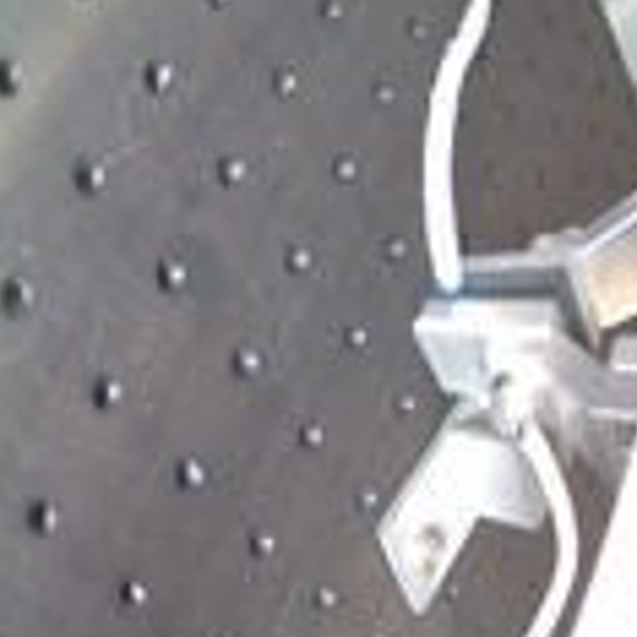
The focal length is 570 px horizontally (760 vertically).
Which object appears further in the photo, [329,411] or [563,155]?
[563,155]

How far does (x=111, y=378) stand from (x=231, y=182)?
0.048m

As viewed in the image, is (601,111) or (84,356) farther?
(601,111)

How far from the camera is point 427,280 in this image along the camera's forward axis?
0.175m

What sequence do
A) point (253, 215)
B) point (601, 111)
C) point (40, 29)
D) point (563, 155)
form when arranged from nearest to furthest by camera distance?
point (40, 29)
point (253, 215)
point (563, 155)
point (601, 111)

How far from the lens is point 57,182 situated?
0.364ft

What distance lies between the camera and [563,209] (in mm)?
226

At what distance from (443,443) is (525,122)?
104 mm

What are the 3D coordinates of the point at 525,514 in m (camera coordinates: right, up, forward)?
(0.064, -0.046, 0.166)

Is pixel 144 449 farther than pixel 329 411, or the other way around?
pixel 329 411

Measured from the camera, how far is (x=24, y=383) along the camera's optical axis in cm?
10.7

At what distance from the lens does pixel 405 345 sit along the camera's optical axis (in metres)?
0.169

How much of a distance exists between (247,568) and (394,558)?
0.161 feet

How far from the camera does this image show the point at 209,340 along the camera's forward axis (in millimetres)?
132

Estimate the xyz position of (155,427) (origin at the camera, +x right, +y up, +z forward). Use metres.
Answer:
(-0.037, -0.018, 0.124)

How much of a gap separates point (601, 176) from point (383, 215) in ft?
0.483

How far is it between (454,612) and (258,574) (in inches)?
3.18

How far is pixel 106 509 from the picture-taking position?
0.116 metres

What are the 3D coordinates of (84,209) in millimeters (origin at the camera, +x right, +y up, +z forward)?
(-50, 17, 115)

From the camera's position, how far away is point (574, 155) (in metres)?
0.234

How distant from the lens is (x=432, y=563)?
0.543ft

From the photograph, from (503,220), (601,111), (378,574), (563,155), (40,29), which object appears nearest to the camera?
(40,29)

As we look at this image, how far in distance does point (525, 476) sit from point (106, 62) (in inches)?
5.54
